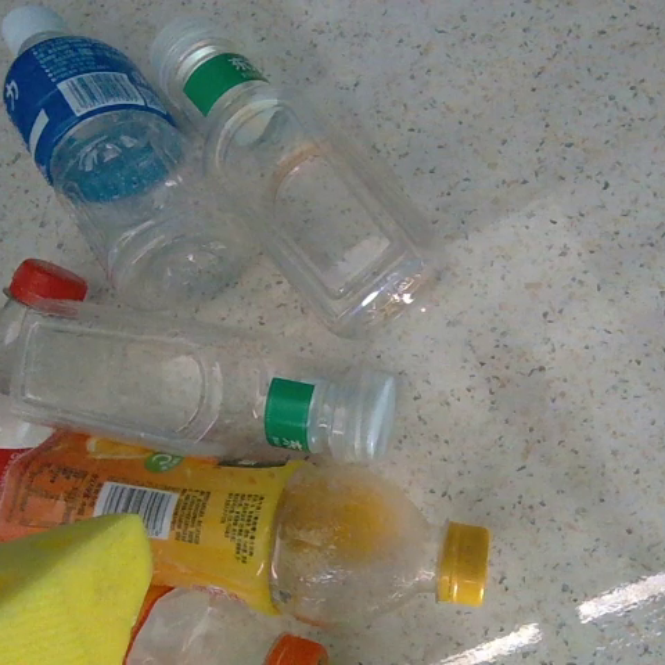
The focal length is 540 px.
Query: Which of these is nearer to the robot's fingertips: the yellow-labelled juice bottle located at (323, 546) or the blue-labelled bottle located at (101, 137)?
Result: The yellow-labelled juice bottle
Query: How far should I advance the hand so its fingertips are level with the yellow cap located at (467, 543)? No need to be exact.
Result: ~9cm
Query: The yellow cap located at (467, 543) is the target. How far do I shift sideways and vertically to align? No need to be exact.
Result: Right: 2cm, down: 9cm
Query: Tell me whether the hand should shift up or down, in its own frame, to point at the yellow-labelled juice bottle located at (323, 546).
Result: Down
